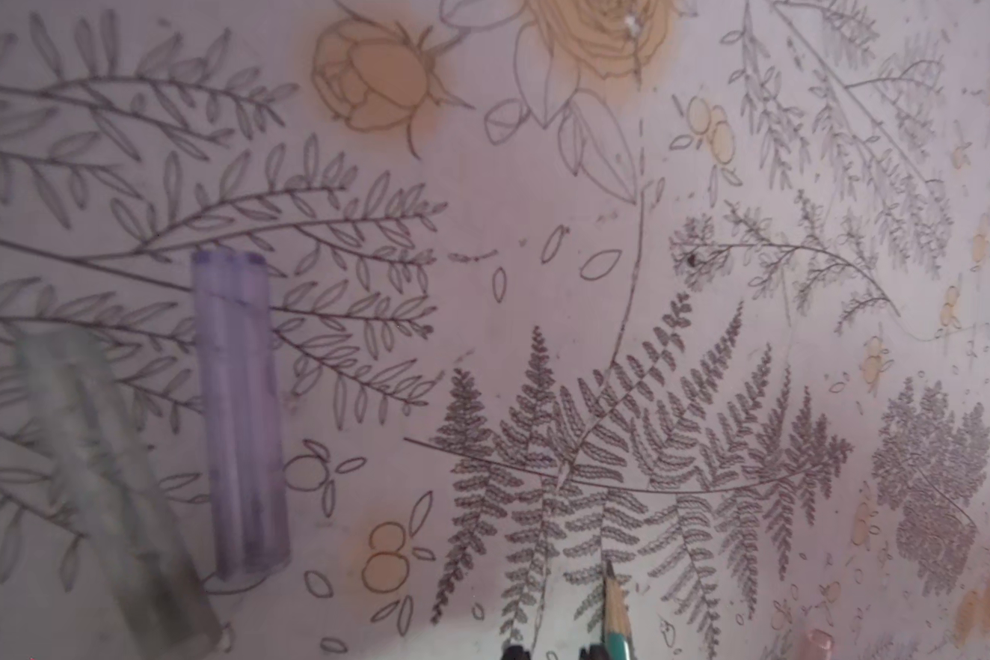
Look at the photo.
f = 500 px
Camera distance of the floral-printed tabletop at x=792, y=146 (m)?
roughly 0.141 m

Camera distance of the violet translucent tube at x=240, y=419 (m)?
roughly 0.078 m

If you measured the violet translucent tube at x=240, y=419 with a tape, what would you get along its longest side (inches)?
roughly 1.9 in

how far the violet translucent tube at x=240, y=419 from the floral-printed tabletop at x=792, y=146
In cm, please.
roughly 14.8 cm

